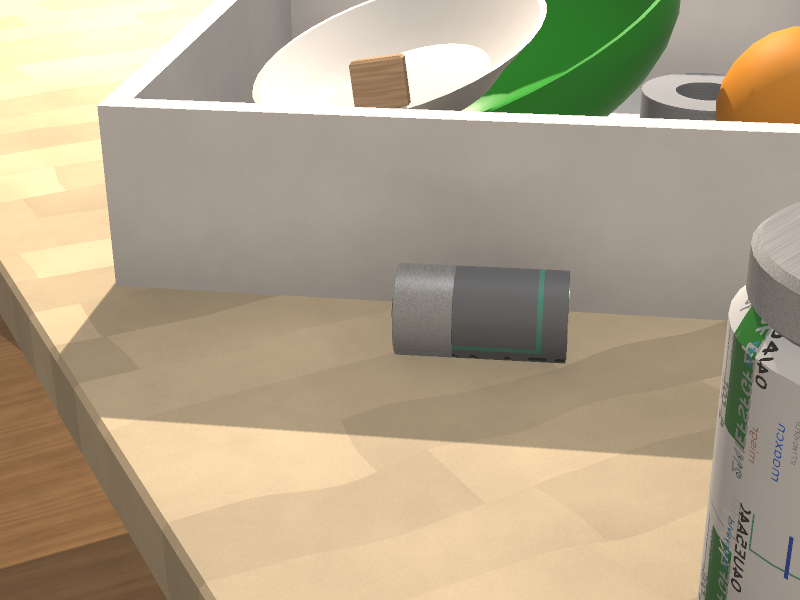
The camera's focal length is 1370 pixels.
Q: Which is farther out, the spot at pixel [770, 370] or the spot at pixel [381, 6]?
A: spot at pixel [381, 6]
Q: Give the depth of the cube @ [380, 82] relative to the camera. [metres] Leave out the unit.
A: 0.583
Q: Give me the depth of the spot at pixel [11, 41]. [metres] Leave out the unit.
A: 0.891
